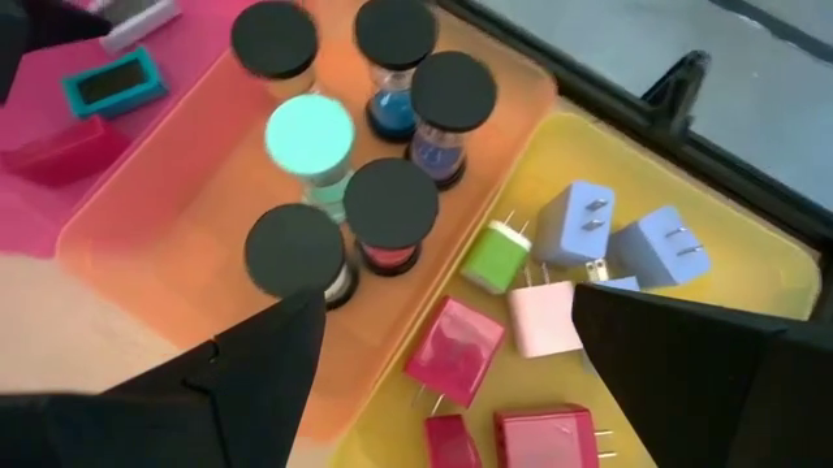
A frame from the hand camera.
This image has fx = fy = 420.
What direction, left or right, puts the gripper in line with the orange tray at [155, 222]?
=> Left
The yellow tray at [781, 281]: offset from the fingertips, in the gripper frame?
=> 22.2 centimeters right, 6.6 centimeters down, 14.2 centimeters forward
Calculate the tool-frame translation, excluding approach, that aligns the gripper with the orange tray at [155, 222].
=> 18.4 centimeters left, 3.6 centimeters down
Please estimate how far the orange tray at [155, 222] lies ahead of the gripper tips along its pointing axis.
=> Approx. 16.9 centimeters
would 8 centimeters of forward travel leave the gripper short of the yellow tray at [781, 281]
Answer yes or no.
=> Yes
